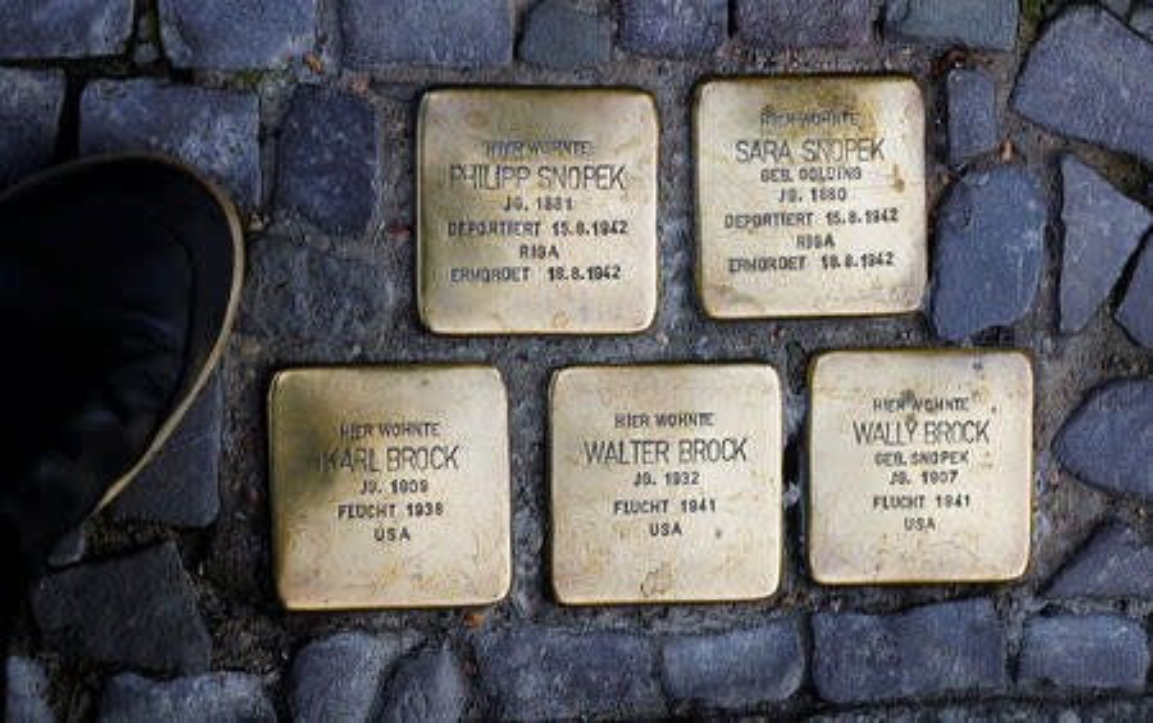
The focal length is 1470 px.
Query: Does the golden memorial plaque at pixel (536,211) have a width larger than 20 centimetres? (yes/no)
Result: no
Query: How far does the gray paving stone at pixel (908,652) extend at its longest in centimeters? Tell me briefly.
Result: Tip to tip, the gray paving stone at pixel (908,652) measures about 7.9 centimetres.
Query: How far away from the viewer does the gray paving stone at pixel (908,652) sit in centimeters? Tell me briefly.
Result: The distance between the lens and the gray paving stone at pixel (908,652) is 60.8 centimetres.
Query: Checking: how far is the golden memorial plaque at pixel (536,211) from my camera right now in centimeters? Tell me briefly.
Result: Looking through the camera, the golden memorial plaque at pixel (536,211) is about 58.3 centimetres away.
